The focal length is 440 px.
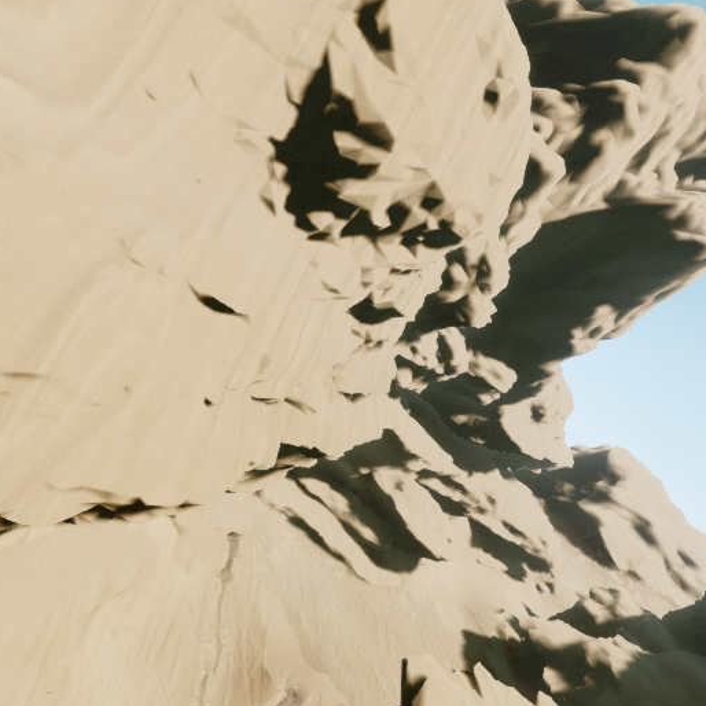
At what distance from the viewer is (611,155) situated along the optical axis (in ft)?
101

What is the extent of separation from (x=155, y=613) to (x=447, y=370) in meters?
28.9

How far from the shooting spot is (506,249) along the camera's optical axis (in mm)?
31221

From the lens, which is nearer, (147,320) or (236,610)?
(147,320)

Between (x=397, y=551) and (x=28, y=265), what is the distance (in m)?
37.3

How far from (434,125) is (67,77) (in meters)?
10.7

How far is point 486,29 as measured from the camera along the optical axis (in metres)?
16.7

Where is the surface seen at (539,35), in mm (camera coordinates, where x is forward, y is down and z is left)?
(30938, -20455, -11904)

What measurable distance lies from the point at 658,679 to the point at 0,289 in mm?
41641

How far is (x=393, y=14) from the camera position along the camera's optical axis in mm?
13859

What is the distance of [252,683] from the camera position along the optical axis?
23.1m

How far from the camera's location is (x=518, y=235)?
99.5 ft

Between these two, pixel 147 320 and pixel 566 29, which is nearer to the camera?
pixel 147 320

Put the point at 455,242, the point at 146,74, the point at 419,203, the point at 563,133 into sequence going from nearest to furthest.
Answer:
the point at 146,74, the point at 419,203, the point at 455,242, the point at 563,133

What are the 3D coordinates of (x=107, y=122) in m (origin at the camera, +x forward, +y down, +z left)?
(8.84, -4.60, 4.96)

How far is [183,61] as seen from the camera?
10565 millimetres

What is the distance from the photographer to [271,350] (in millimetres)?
13134

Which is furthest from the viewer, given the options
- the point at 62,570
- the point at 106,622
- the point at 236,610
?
the point at 236,610

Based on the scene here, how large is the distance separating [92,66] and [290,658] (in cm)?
2924

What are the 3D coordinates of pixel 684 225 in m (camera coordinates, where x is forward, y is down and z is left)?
(36.20, -9.50, -25.10)

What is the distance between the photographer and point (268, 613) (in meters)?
27.0

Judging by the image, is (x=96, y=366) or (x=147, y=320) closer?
(x=96, y=366)

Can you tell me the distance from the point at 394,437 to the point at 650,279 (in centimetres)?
2627
